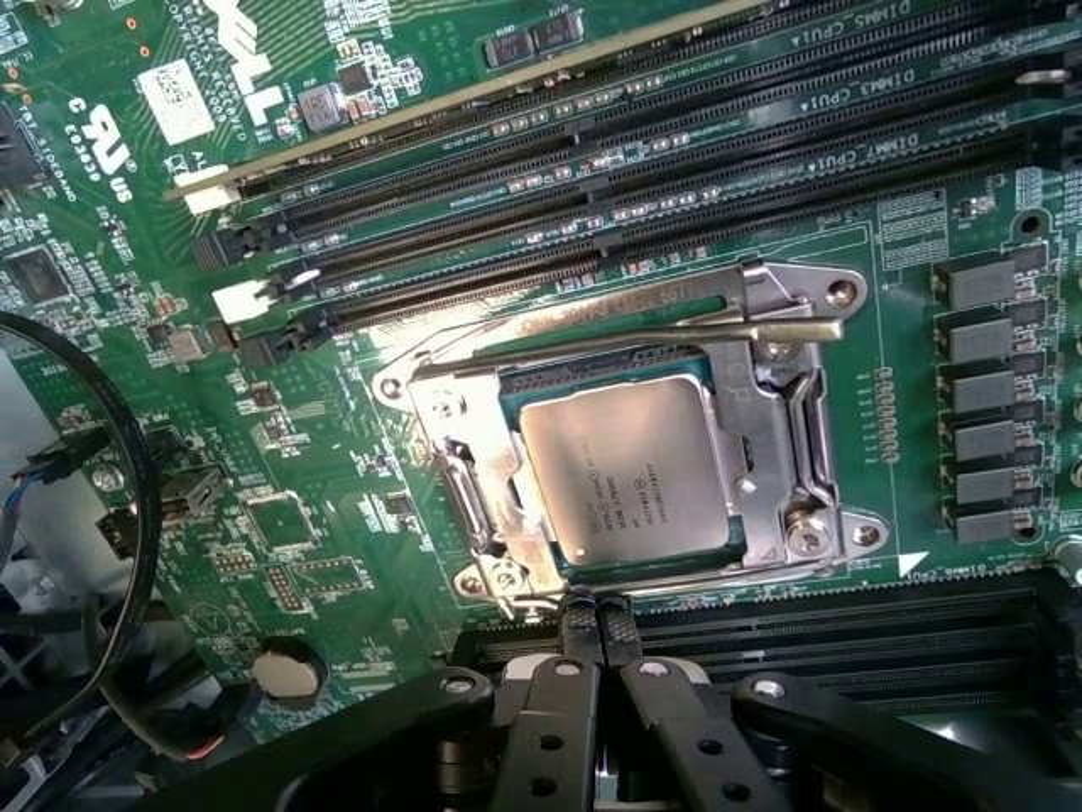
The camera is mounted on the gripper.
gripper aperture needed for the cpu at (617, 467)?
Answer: Just about 3.8cm.
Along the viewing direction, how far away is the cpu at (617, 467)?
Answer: Estimated at 14.2cm.
